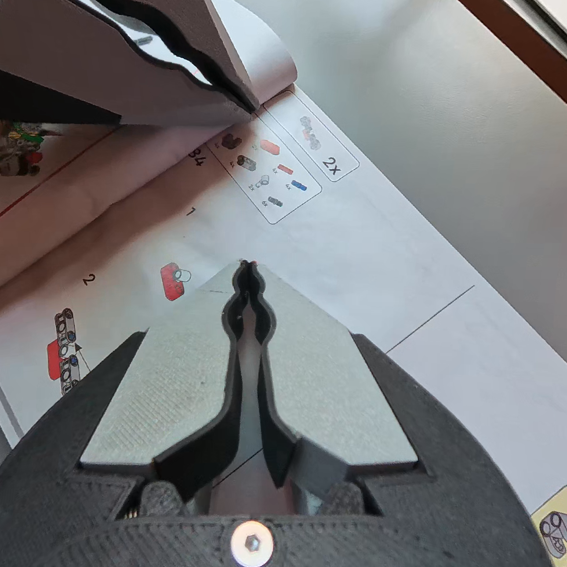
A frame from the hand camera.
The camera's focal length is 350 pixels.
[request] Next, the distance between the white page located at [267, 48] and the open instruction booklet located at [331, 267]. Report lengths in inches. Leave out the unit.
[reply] 4
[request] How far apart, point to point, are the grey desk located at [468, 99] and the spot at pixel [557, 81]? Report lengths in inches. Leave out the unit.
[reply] 2
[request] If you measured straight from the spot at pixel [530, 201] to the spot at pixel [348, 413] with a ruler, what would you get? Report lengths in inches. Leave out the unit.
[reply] 6
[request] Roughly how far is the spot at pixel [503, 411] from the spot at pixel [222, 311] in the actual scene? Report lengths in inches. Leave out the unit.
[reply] 5
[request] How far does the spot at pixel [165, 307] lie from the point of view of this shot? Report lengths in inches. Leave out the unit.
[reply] 6
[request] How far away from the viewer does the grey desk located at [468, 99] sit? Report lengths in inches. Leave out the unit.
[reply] 8
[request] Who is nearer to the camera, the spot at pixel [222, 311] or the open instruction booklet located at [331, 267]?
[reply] spot at pixel [222, 311]
